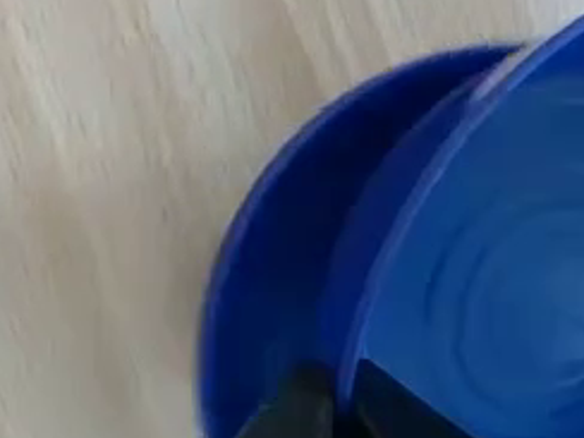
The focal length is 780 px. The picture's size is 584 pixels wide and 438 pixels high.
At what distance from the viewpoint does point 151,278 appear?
0.190m

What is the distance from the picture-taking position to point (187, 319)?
192mm

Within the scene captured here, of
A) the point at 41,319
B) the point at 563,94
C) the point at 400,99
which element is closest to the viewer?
the point at 563,94

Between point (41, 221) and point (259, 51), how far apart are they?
66 mm

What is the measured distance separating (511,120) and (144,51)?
0.091 meters

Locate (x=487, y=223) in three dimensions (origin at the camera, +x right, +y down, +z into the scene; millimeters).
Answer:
(35, 1, 141)

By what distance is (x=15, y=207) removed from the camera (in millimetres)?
182

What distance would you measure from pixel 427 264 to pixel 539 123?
0.102ft

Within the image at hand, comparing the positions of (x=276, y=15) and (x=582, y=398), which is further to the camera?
(x=276, y=15)

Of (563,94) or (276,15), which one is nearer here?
(563,94)

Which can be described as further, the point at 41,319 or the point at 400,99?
the point at 41,319

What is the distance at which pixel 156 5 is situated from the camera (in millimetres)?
185

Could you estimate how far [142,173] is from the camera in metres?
0.187

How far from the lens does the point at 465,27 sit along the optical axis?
20.1 cm

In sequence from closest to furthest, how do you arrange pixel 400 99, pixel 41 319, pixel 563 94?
pixel 563 94, pixel 400 99, pixel 41 319

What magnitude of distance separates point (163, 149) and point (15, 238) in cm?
4.1

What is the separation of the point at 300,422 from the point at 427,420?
1.4 cm

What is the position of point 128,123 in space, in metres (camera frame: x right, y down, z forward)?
(-0.039, -0.022, 0.186)

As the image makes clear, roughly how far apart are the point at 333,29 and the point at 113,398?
10.6 centimetres

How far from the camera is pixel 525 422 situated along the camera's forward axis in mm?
154

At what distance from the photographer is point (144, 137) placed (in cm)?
18.7

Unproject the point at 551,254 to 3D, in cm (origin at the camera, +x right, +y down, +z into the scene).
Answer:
(4.9, 0.7, 14.8)

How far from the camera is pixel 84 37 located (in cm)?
18.2
